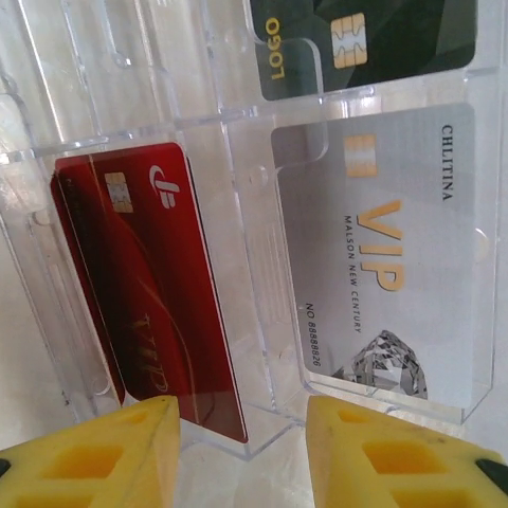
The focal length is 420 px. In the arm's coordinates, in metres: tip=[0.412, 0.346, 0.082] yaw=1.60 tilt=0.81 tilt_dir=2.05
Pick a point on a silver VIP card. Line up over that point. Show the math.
Silver VIP card: at (376, 187)
Where the gripper would land: (124, 353)
Gap right in the image ~ 0.043 m
Gap up in the image ~ 0.052 m
Image right, in the arm's axes = (cos(yaw), sin(yaw)) = (cos(1.60), sin(1.60)) = (-0.029, 1.000)
Image up, in the arm's axes = (-sin(yaw), cos(yaw)) = (-1.000, -0.029)
Move = gap right * image right + gap up * image up = 0.043 * (-0.029, 1.000) + 0.052 * (-1.000, -0.029) = (-0.053, 0.041) m
Target = tip + move = (0.412, 0.346) + (-0.053, 0.041) = (0.359, 0.387) m
Length of the move = sqrt((-0.053)**2 + 0.041**2) = 0.067 m
Lined up before moving (within 0.02 m)? 0.067 >= 0.02, so no
